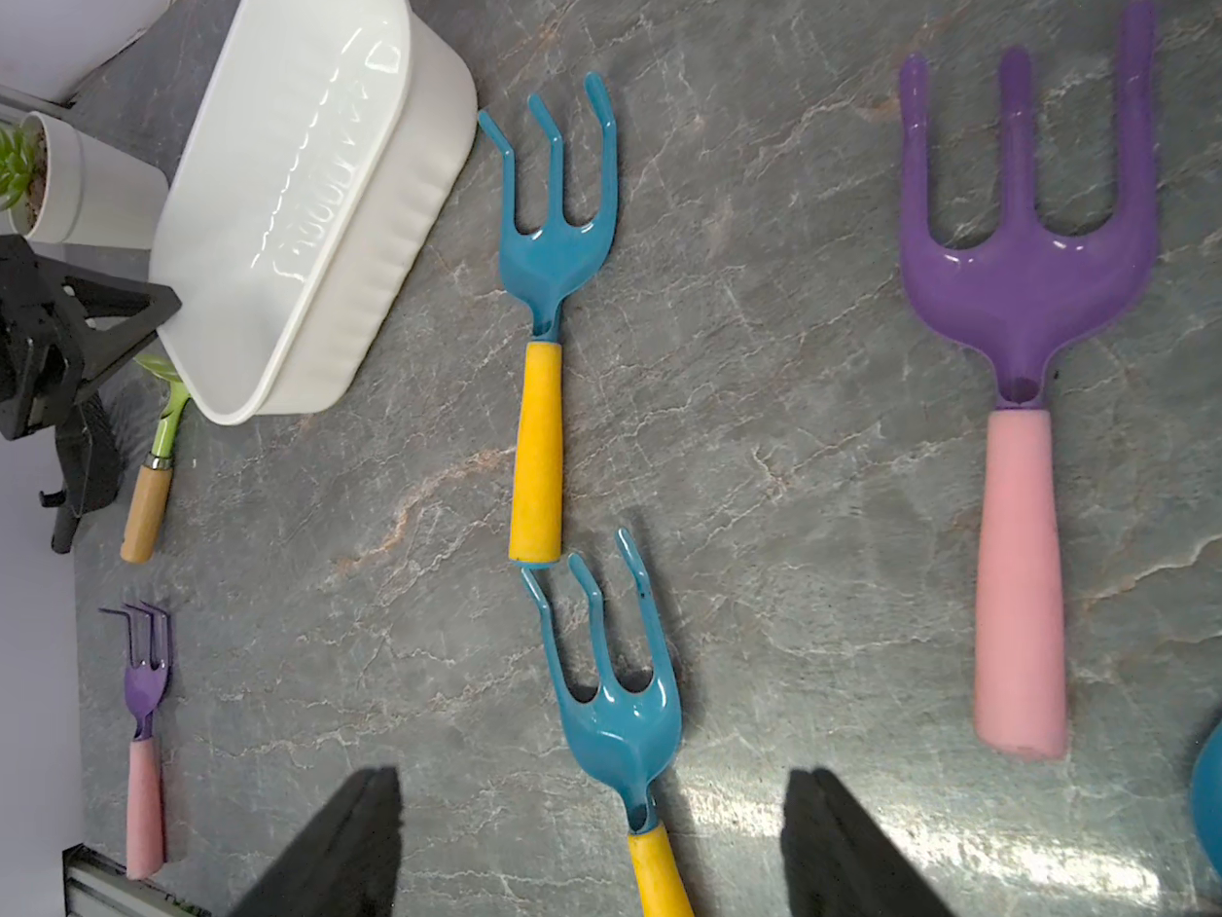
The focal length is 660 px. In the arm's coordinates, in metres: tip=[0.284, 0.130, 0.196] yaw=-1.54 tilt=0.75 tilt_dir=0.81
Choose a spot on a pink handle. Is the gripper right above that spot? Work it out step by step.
Pink handle: at (1018, 574)
Spot straight below the gripper: (853, 604)
Offset right in the image ~ 0.054 m
Offset up in the image ~ 0.017 m
Image right, in the arm's axes = (cos(yaw), sin(yaw)) = (cos(-1.54), sin(-1.54)) = (0.031, -1.000)
Image up, in the arm's axes = (-sin(yaw), cos(yaw)) = (1.000, 0.031)
Move = offset right * image right + offset up * image up = 0.054 * (0.031, -1.000) + 0.017 * (1.000, 0.031) = (0.019, -0.053) m
New position = tip + move = (0.284, 0.130) + (0.019, -0.053) = (0.303, 0.077) m
Length of the move = sqrt(0.019**2 + (-0.053)**2) = 0.056 m
Lined up (within 0.02 m)? 0.056 >= 0.02, so no
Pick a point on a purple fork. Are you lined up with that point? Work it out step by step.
Purple fork: at (1018, 295)
Spot straight below the gripper: (853, 604)
Offset right in the image ~ 0.055 m
Offset up in the image ~ 0.101 m
Image right, in the arm's axes = (cos(yaw), sin(yaw)) = (cos(-1.54), sin(-1.54)) = (0.031, -1.000)
Image up, in the arm's axes = (-sin(yaw), cos(yaw)) = (1.000, 0.031)
Move = offset right * image right + offset up * image up = 0.055 * (0.031, -1.000) + 0.101 * (1.000, 0.031) = (0.103, -0.052) m
New position = tip + move = (0.284, 0.130) + (0.103, -0.052) = (0.387, 0.078) m
Length of the move = sqrt(0.103**2 + (-0.052)**2) = 0.115 m
Lined up (within 0.02 m)? 0.115 >= 0.02, so no
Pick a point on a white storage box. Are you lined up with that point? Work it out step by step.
White storage box: at (337, 117)
Spot straight below the gripper: (853, 604)
Offset right in the image ~ -0.309 m
Offset up in the image ~ 0.259 m
Image right, in the arm's axes = (cos(yaw), sin(yaw)) = (cos(-1.54), sin(-1.54)) = (0.031, -1.000)
Image up, in the arm's axes = (-sin(yaw), cos(yaw)) = (1.000, 0.031)
Move = offset right * image right + offset up * image up = -0.309 * (0.031, -1.000) + 0.259 * (1.000, 0.031) = (0.249, 0.317) m
New position = tip + move = (0.284, 0.130) + (0.249, 0.317) = (0.533, 0.447) m
Length of the move = sqrt(0.249**2 + 0.317**2) = 0.403 m
Lined up (within 0.02 m)? 0.403 >= 0.02, so no
